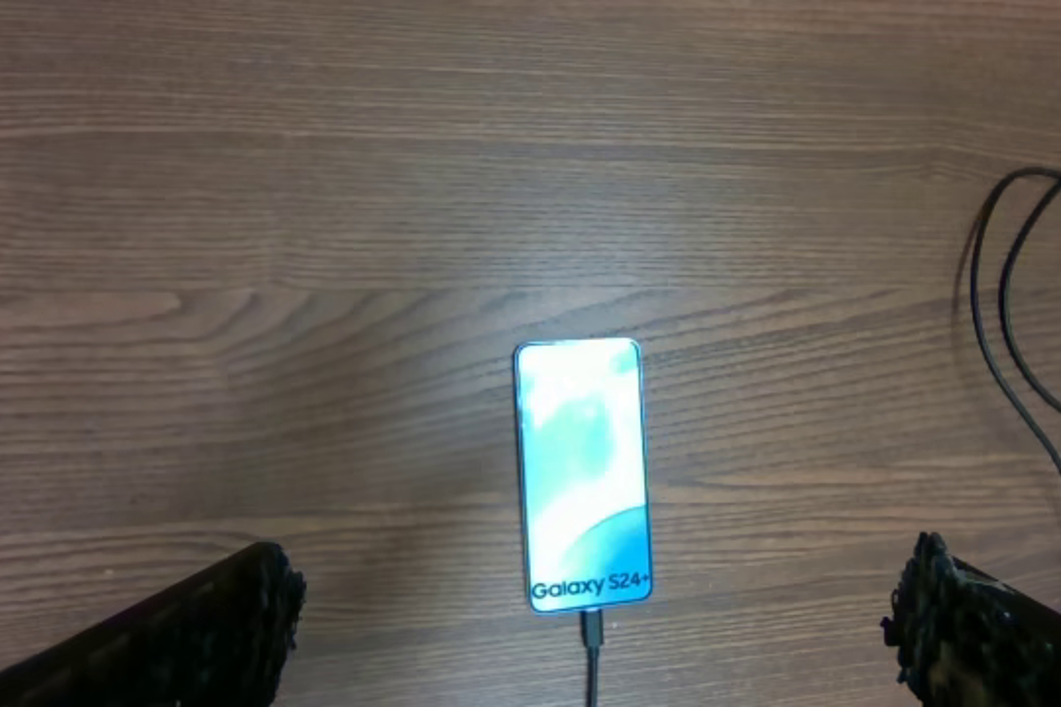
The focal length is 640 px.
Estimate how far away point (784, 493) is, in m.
0.415
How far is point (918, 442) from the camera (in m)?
0.440
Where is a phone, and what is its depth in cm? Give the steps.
Position in the image: (576, 376)
Opposite edges: (576, 339), (590, 608)
Size in pixels = sqrt((590 - 576)^2 + (608 - 339)^2) = 269 px
Physical size: about 15.8 cm
Depth = focal length * physical size / size in pixels = 640 * 15.8 / 269 = 37.6 cm
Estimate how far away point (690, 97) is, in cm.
41.5
